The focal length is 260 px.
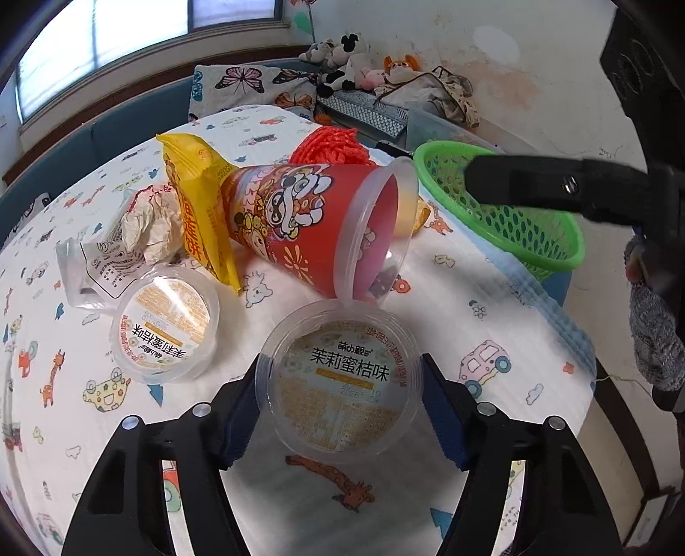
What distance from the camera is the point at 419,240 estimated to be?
20.5 centimetres

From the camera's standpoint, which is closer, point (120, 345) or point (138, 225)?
point (120, 345)

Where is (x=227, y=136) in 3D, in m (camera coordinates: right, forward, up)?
(-0.172, 0.320, 0.233)

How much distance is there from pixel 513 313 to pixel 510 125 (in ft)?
3.024

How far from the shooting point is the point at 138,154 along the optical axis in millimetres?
304

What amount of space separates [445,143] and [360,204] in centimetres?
34.2

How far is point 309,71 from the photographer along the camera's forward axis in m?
0.974

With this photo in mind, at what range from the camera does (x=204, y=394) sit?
0.403 feet

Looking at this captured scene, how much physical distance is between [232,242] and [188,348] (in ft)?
0.313

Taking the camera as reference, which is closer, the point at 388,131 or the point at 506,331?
the point at 506,331

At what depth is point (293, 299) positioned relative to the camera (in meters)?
0.164

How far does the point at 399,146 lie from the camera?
2.812ft

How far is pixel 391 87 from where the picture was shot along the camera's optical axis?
830mm

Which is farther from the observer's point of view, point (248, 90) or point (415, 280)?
point (248, 90)

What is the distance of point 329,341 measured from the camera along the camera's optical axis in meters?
0.106

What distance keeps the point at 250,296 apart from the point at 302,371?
3.14 inches

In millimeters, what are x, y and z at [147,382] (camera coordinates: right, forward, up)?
(-92, 95, -43)

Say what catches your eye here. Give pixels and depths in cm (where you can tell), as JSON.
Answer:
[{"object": "red net", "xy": [334, 146]}, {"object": "sleeve", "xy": [655, 338]}, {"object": "clear wrapper", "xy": [99, 265]}, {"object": "clear jelly cup", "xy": [343, 398]}, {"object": "tipped red drink cup", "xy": [308, 223], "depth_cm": 11.3}, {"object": "yellow snack packet", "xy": [201, 205], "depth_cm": 10.4}]
